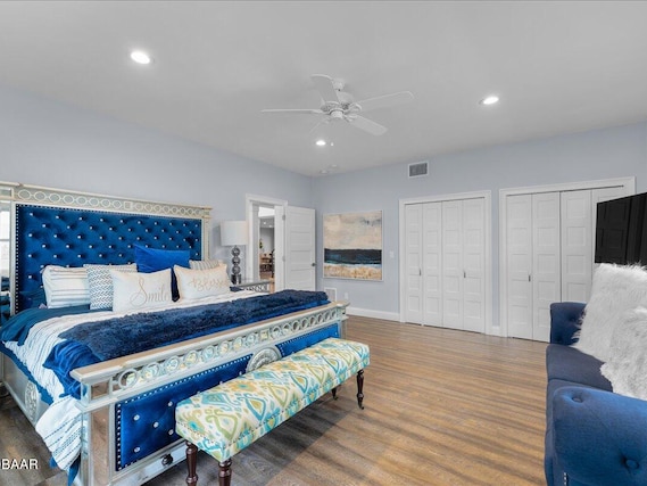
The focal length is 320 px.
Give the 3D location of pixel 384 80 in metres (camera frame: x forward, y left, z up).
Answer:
(2.69, -0.50, 1.35)

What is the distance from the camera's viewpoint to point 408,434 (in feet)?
7.16

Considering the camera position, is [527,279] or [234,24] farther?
[527,279]

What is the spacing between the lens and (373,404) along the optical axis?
2582mm

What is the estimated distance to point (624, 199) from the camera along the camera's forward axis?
120 inches

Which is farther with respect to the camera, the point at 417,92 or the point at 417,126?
the point at 417,126

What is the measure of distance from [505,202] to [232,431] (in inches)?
179

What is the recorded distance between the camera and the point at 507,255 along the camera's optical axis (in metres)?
4.57

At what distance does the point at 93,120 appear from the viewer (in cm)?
322

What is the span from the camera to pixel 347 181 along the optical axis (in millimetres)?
6034

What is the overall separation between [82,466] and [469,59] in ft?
11.2

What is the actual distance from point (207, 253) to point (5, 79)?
8.17ft

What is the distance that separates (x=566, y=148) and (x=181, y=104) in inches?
182

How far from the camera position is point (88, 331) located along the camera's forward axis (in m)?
1.69

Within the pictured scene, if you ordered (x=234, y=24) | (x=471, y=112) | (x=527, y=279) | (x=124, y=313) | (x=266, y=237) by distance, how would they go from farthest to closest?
(x=266, y=237)
(x=527, y=279)
(x=471, y=112)
(x=124, y=313)
(x=234, y=24)

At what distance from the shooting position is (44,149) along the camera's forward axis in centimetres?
290

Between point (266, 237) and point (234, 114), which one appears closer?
point (234, 114)

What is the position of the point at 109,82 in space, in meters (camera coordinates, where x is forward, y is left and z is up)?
(2.66, 1.83, 1.37)

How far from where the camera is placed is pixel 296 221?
5776 mm

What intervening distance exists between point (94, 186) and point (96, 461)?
2782 mm

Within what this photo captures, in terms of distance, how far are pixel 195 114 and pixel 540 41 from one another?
9.99 ft

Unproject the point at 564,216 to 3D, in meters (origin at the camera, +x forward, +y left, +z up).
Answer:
(4.24, -3.07, 0.34)

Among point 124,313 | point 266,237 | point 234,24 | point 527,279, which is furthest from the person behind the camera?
point 266,237
